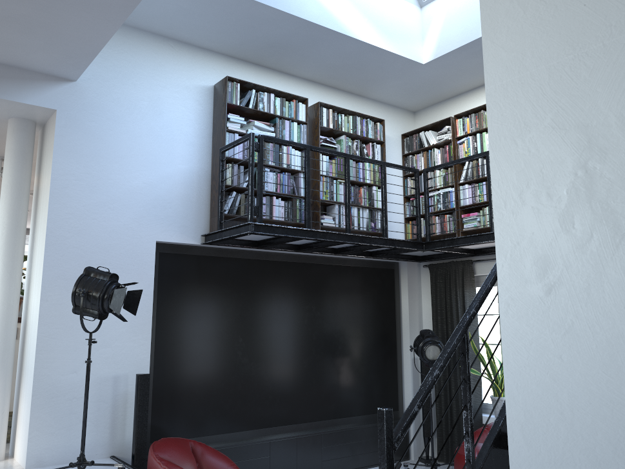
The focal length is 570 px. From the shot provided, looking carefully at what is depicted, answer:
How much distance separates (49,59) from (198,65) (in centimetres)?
161

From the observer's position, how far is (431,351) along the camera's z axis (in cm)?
639

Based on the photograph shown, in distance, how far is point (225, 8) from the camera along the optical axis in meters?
5.23

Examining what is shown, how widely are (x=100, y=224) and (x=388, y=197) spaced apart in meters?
3.69

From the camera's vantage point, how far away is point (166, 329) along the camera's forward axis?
18.2 ft

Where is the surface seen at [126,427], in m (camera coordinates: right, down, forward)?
(-1.64, 1.69, 5.11)

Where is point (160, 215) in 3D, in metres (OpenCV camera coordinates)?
(-1.46, -0.18, 5.52)

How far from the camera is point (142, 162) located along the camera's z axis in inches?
215

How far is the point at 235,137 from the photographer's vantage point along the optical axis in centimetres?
580

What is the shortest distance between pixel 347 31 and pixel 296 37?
20.7 inches

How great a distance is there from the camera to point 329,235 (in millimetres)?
5559

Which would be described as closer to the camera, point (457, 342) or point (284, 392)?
point (457, 342)

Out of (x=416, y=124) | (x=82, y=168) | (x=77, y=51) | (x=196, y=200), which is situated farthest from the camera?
(x=416, y=124)

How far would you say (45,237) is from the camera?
4886mm

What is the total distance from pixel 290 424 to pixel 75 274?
2789 mm

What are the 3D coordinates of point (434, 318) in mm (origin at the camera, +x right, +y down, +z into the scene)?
(1519, 1042, 7169)

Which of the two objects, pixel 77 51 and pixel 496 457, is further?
pixel 77 51

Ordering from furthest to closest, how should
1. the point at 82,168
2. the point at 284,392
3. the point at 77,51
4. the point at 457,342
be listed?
the point at 284,392 > the point at 82,168 > the point at 77,51 > the point at 457,342

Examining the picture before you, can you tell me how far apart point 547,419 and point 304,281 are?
551cm

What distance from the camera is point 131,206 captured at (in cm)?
536

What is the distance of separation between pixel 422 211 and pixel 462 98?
1547 millimetres

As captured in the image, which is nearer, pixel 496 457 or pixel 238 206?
pixel 496 457

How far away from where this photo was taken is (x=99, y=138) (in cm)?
525
